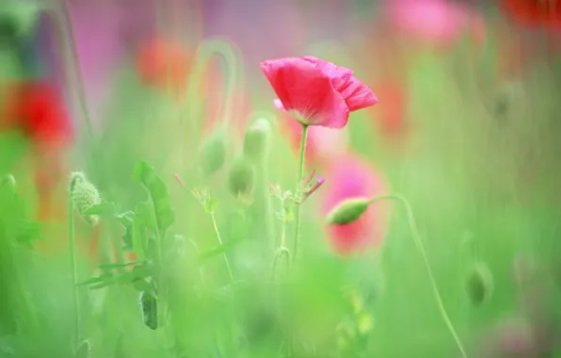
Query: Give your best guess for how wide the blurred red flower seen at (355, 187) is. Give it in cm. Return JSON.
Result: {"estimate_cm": 4.0}
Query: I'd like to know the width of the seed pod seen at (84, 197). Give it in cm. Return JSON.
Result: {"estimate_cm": 1.2}
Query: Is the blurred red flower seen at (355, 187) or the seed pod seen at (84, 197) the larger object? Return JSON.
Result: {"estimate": "blurred red flower"}
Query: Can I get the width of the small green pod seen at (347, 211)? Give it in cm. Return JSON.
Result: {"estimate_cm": 1.0}
